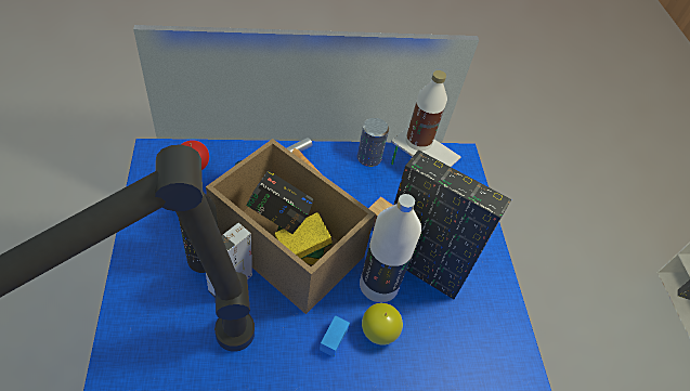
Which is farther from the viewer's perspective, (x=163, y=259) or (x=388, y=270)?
(x=163, y=259)

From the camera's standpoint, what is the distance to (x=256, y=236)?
44.70 inches

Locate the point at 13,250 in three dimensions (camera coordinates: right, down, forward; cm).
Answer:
(-40.8, 6.8, 66.9)

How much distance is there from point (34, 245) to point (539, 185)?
2.215 metres

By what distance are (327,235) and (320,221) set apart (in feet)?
0.127

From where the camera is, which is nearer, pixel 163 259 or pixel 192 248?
pixel 192 248

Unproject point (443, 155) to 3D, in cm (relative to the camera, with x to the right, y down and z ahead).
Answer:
(24.5, -10.0, 141.2)

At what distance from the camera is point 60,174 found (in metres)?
2.242

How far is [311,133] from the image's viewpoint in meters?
1.814

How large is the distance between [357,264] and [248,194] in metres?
0.303

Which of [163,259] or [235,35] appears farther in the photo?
[235,35]

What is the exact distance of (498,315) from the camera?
125.1 cm

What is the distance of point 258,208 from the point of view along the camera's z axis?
1.195m

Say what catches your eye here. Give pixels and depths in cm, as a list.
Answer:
- bottle (390, 250): 107.4 cm
- box (448, 221): 110.0 cm
- sponge (306, 237): 121.3 cm

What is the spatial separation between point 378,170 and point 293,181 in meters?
0.274

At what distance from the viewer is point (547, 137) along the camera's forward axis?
2.705m

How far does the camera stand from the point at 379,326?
1.123 m

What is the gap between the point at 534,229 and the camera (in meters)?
2.353
